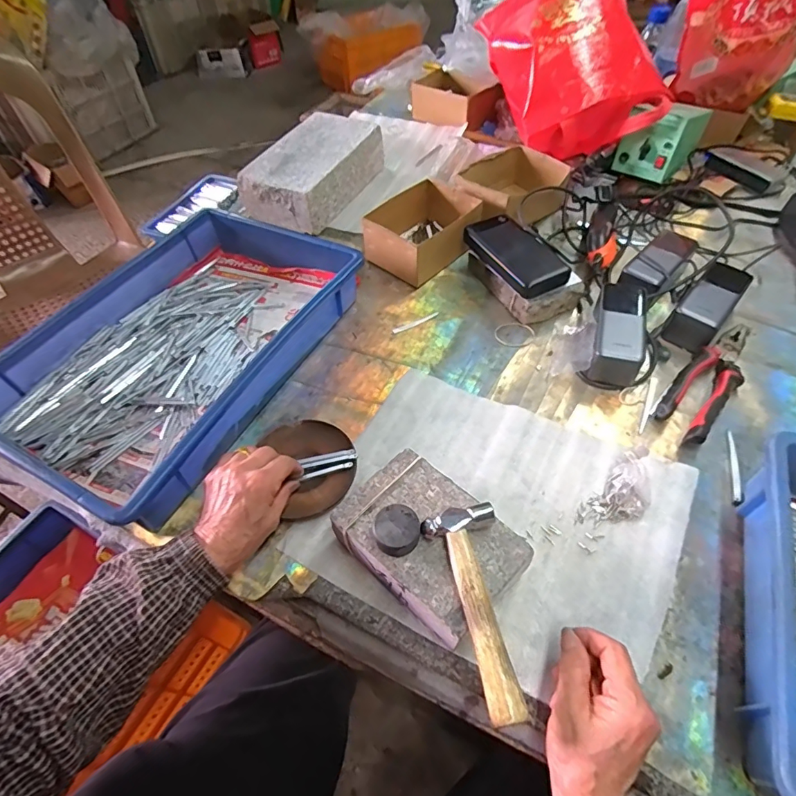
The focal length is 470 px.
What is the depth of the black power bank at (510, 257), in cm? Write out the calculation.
Edges: (478, 221), (556, 289)
True size parallel to the image plane ≈ 14.3 cm
Size in the image = √((556 - 478)² + (289 - 221)²) = 103 px
Depth = focal length · true size / size in the image = 470 · 14.3 / 103 = 65.3 cm
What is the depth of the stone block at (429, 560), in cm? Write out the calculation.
Edges: (368, 478), (494, 600)
True size parallel to the image plane ≈ 15.9 cm
Size in the image = √((494 - 368)² + (600 - 478)²) = 175 px
Depth = focal length · true size / size in the image = 470 · 15.9 / 175 = 42.7 cm
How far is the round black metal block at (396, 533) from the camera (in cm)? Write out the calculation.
Edges: (396, 503), (396, 557)
True size parallel to the image plane ≈ 4.6 cm
Size in the image = 557 - 503 = 54 px
Depth = focal length · true size / size in the image = 470 · 4.6 / 54 = 40.0 cm
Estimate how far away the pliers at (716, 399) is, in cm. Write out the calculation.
Edges: (747, 328), (682, 445)
True size parallel to the image plane ≈ 16.1 cm
Size in the image = √((747 - 682)² + (445 - 328)²) = 134 px
Depth = focal length · true size / size in the image = 470 · 16.1 / 134 = 56.5 cm
